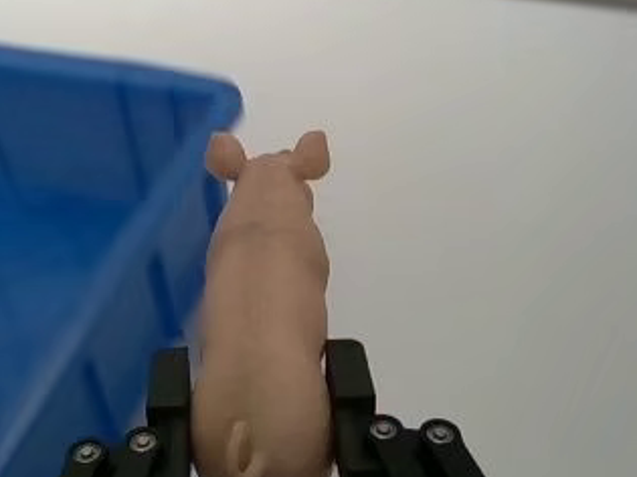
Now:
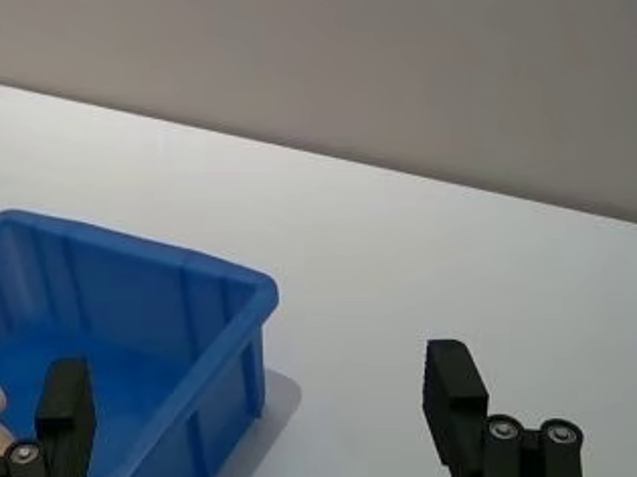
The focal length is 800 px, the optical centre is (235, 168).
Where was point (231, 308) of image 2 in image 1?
[184, 125]
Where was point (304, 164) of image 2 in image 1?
out of view
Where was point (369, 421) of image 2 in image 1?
[354, 245]
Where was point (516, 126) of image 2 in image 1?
out of view
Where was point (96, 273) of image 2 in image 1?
[11, 104]
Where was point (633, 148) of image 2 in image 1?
out of view
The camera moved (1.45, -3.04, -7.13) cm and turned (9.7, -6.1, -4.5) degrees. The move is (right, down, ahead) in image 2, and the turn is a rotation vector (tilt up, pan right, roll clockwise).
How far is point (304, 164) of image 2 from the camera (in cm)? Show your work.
In image 1: out of view, so can't triangulate
Estimated depth ≈ 59.9 cm
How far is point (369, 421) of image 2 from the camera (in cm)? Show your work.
In image 1: (354, 245)
Lens distortion: small
With the camera's turn undone = (354, 245) rotated by (-9.7, 6.1, 4.5) degrees = (436, 402)
Parallax in x = 436 - 369 = 67 px
Pixels from centre = 436 - 235 = 201 px
Depth = (focal length × move right - pixels from centre × move ahead) / parallax = (800 × 1.45 - 201 × (-7.13)) / 67 = (1160 - (-1433.13)) / 67 = 2593.13 / 67 = 38.7 cm
